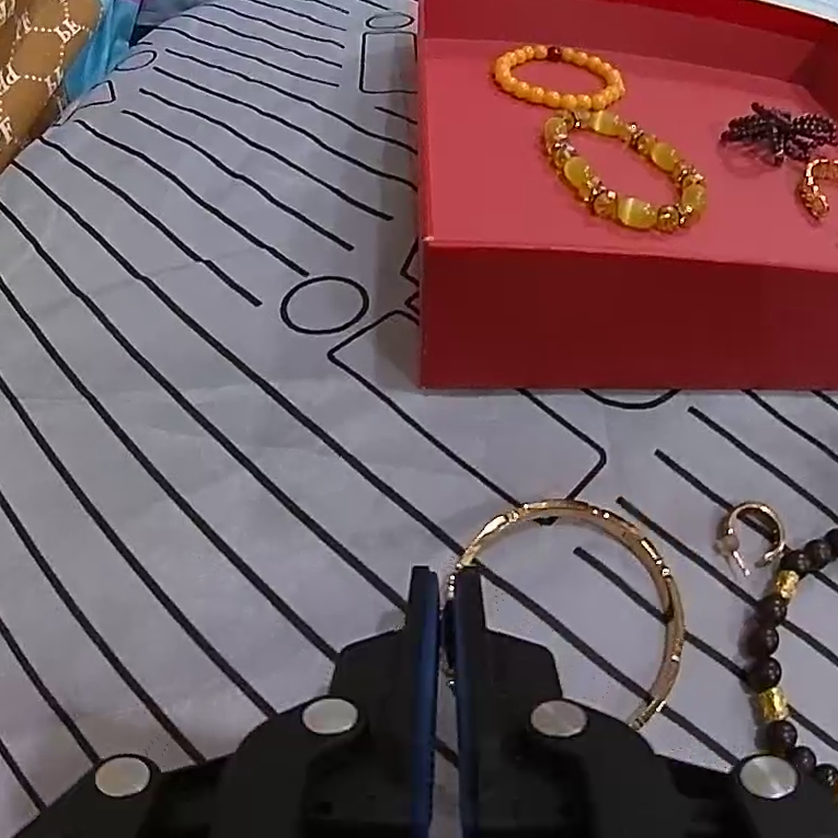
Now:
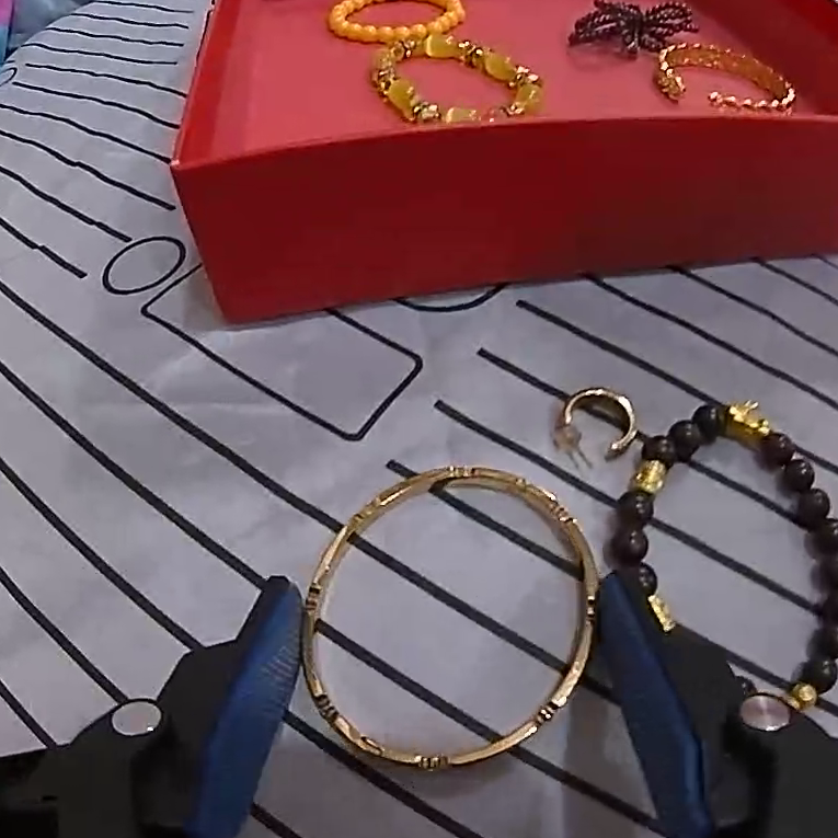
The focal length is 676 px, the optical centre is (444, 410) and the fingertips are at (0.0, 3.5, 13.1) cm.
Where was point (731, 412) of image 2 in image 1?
out of view
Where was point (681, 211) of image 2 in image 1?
out of view
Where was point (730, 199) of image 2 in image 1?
out of view
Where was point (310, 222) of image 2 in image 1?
[537, 316]
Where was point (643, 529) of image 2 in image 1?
[776, 629]
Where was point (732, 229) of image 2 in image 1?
out of view
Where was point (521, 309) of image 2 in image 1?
[693, 416]
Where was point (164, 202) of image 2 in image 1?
[342, 240]
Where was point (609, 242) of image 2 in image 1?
[769, 365]
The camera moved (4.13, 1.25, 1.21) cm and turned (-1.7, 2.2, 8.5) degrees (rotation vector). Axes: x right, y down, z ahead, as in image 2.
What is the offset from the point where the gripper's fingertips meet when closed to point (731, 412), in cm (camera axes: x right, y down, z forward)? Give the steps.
Match in image 1: out of view, so can't triangulate
Estimated depth ~ 14.8 cm
Right of the camera ~ 6.7 cm
Down from the camera ~ 0.1 cm
Offset = (right, down, depth) - fingertips = (6.7, 0.1, 14.8) - (0.0, 3.5, 13.1) = (6.7, -3.4, 1.7) cm
Between the fingers? no
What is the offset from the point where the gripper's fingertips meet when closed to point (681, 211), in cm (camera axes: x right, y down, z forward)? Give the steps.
Match in image 1: out of view, so can't triangulate
Estimated depth ~ 15.9 cm
Right of the camera ~ 6.0 cm
Down from the camera ~ -5.0 cm
Offset = (right, down, depth) - fingertips = (6.0, -5.0, 15.9) - (0.0, 3.5, 13.1) = (6.0, -8.5, 2.8) cm
Between the fingers? no
